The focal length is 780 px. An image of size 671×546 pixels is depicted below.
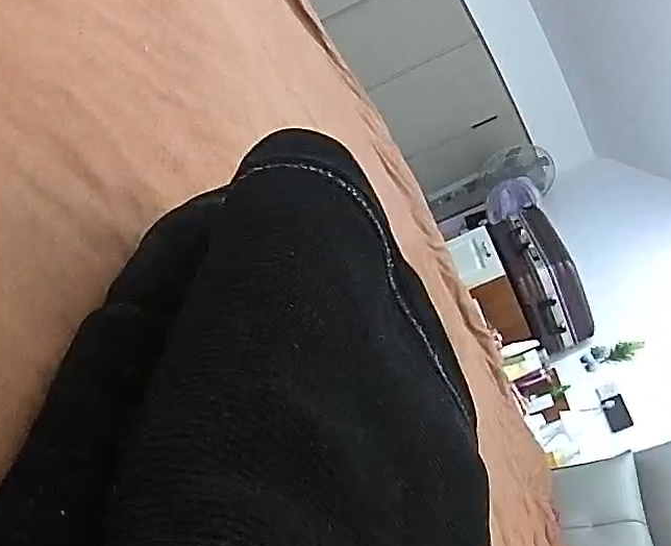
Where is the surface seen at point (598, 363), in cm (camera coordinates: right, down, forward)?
(98.0, 29.1, 277.4)

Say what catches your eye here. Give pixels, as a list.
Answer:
- black pants (253, 453)

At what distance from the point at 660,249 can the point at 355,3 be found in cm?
172.5

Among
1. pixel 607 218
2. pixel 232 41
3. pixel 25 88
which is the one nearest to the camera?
pixel 25 88

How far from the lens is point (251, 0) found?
93.3 centimetres

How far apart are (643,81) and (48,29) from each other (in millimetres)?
3377

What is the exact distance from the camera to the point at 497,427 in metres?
1.390

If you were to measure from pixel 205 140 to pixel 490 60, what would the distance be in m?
3.501

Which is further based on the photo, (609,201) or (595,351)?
(609,201)

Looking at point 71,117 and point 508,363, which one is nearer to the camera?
point 71,117

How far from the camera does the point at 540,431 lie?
2.525 m

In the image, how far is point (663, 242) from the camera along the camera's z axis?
3.162 metres

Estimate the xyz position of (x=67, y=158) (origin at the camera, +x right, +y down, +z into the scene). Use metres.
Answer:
(-0.101, -0.047, 0.291)

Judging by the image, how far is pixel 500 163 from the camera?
3771mm

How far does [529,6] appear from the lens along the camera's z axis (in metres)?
3.622

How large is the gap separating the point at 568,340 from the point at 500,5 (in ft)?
5.645

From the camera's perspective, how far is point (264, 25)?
3.018ft

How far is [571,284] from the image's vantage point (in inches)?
110.04
